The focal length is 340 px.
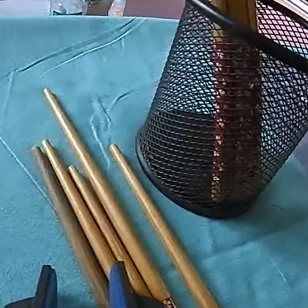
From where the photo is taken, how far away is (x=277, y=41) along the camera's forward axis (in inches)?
6.74

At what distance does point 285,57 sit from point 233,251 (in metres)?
0.10

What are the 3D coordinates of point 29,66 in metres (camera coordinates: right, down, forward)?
(-0.082, -0.061, 0.210)

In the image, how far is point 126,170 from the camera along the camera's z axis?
171mm

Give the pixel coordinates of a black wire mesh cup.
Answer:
[241,99]

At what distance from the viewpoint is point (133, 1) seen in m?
1.28

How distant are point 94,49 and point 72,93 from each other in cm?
6.2

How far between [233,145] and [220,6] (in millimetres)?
67

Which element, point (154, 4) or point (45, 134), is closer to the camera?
point (45, 134)

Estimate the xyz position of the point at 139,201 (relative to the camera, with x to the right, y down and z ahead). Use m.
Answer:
(-0.007, 0.023, 0.161)

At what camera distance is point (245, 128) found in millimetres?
137

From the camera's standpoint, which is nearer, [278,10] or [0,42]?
[278,10]

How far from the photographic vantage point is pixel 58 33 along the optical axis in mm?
247

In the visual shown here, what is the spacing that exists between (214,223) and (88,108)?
0.10m

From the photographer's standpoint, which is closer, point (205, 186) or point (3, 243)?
point (3, 243)

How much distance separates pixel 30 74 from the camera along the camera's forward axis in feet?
0.67

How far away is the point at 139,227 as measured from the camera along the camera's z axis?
15.1 cm

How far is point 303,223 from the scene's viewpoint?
0.19 meters
